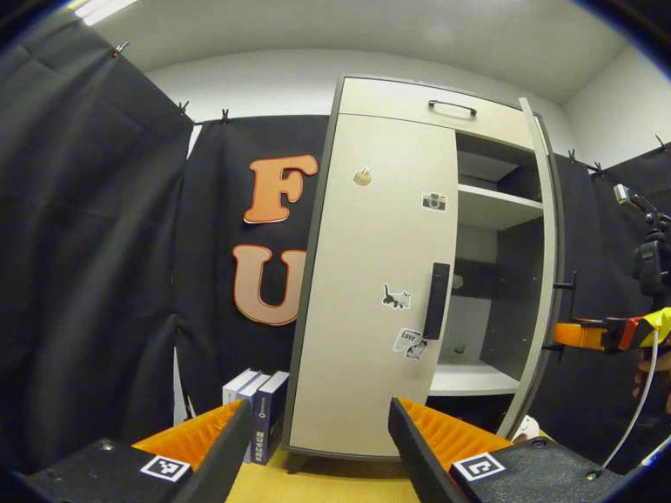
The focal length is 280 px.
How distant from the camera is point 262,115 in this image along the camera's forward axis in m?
1.151

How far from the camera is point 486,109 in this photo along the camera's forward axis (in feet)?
1.832

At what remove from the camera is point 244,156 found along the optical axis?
1104mm

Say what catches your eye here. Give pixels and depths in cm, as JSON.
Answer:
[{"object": "beige shoe cabinet", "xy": [394, 102], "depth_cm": 57.1}]

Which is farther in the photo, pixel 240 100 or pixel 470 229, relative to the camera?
pixel 240 100

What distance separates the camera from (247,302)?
1.031 m

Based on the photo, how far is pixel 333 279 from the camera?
0.510 m

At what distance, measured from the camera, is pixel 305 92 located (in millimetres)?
1174

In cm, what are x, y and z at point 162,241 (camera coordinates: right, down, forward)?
(-68.1, -5.4, 94.8)

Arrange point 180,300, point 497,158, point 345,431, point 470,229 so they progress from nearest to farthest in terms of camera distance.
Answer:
point 345,431
point 497,158
point 470,229
point 180,300

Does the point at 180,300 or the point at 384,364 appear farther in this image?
the point at 180,300

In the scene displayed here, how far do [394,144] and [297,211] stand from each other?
0.581 meters

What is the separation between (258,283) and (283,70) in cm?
128.6

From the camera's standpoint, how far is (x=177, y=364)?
3.214ft

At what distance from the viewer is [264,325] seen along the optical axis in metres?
1.022

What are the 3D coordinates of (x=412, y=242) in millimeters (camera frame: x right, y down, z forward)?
(147, -21, 515)

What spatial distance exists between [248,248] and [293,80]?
1028 mm

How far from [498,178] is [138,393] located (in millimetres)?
1561
